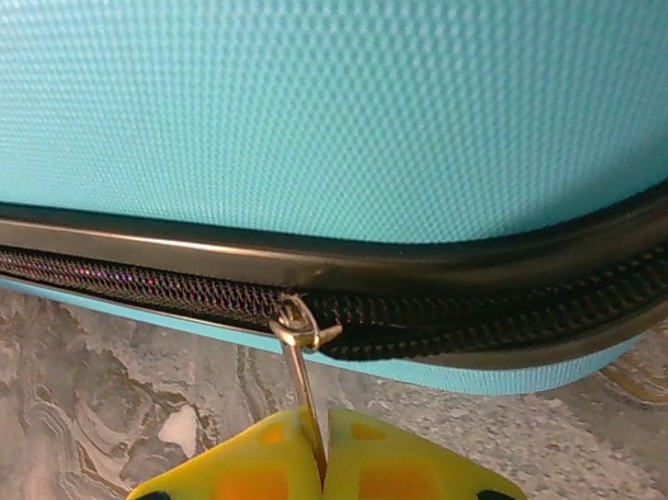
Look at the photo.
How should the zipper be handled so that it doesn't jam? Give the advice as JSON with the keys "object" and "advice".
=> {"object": "zipper", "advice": "Pull the slider smoothly along the line of the teeth, follow the curve at the corner, and don't force it if it sticks."}
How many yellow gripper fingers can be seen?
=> Two fingers
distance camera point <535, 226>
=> About 7.0 centimetres
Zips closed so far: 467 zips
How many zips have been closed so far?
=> 467 zips
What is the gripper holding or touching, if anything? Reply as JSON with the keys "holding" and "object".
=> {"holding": true, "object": "metal zipper pull"}
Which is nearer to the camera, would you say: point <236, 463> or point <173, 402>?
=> Point <236, 463>
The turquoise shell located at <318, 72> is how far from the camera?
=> About 5.3 centimetres
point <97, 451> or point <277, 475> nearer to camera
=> Point <277, 475>
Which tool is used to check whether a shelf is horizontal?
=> A spirit level
